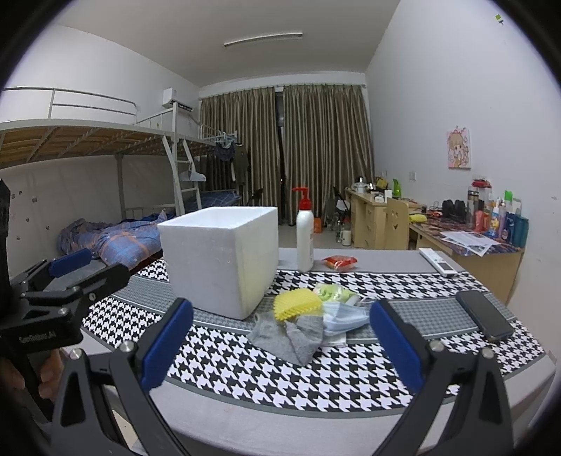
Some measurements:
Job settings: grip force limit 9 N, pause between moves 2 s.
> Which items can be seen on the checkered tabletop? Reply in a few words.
White box, pump bottle, yellow sponge, grey cloth, plastic packets, dark phone-like slab
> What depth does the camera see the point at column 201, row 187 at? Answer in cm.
Roughly 413 centimeters
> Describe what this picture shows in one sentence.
A gripper with blue and black jaws faces a table with a checkered cloth, a big white box, a sponge and other small items, in a room with a loft bed, curtains and desks.
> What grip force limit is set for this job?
The grip force limit is 9 N.
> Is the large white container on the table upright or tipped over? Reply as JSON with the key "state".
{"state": "upright"}
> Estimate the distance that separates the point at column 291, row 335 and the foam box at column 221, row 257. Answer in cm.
Roughly 15 centimeters
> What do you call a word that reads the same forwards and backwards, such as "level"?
It is called a palindrome.
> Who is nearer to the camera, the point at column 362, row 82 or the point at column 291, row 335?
The point at column 291, row 335
